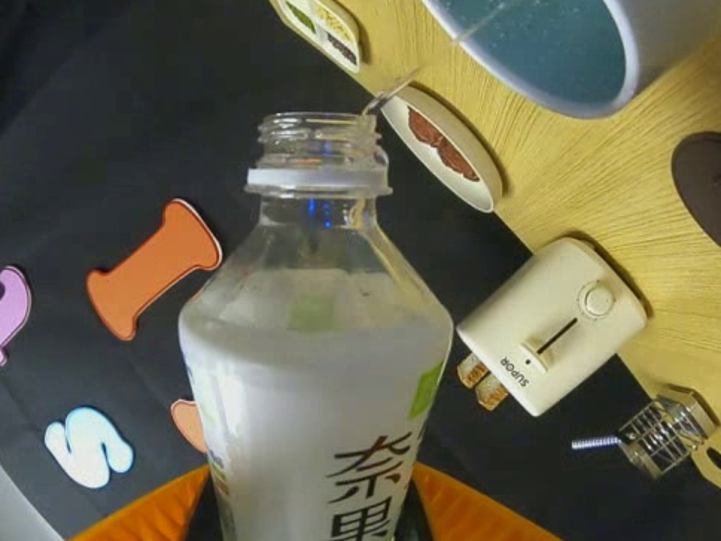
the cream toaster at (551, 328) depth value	414 millimeters
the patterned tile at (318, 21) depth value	507 millimeters
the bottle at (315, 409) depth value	87 millimeters
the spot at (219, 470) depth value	104 millimeters
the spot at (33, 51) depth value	903 millimeters
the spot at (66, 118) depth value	904 millimeters
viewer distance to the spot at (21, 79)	937 millimeters
